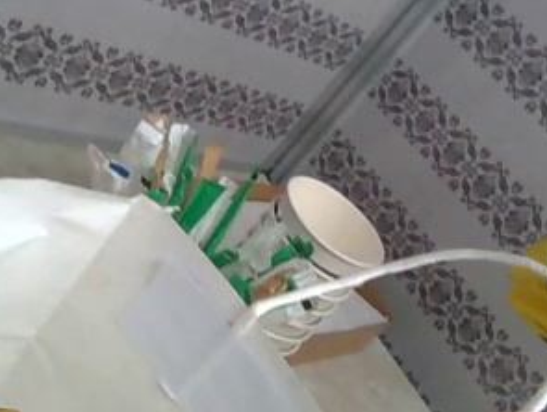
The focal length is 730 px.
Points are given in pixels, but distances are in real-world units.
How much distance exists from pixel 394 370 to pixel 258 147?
36.9cm

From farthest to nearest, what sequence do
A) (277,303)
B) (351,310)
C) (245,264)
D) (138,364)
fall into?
1. (351,310)
2. (245,264)
3. (138,364)
4. (277,303)

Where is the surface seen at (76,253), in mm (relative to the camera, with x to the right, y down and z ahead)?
(-77, 19, 285)

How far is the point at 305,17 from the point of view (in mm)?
895

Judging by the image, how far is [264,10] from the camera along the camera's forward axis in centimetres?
84.8

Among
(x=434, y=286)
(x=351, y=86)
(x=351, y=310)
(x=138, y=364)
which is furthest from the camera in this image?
(x=351, y=86)

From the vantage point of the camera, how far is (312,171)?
1076mm

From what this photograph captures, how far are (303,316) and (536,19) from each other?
21.54 inches

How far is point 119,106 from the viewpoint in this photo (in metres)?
0.839

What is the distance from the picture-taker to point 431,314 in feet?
3.080

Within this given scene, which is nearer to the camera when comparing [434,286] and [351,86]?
[434,286]

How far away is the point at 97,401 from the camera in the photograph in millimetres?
292

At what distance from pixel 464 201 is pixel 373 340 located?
0.208 meters

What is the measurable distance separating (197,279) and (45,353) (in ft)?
0.278

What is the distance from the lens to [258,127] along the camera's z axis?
1.015 metres

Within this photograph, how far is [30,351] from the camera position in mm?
309

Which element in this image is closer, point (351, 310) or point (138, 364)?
point (138, 364)

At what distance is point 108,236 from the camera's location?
0.284m

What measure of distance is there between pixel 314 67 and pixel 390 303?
0.329 meters

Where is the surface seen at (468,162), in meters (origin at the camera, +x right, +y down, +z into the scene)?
(0.243, -0.055, 0.922)

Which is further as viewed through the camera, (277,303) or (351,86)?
(351,86)

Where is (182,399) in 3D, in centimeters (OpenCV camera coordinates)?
(-3.5, 7.4, 27.9)

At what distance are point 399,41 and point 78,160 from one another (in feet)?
1.528
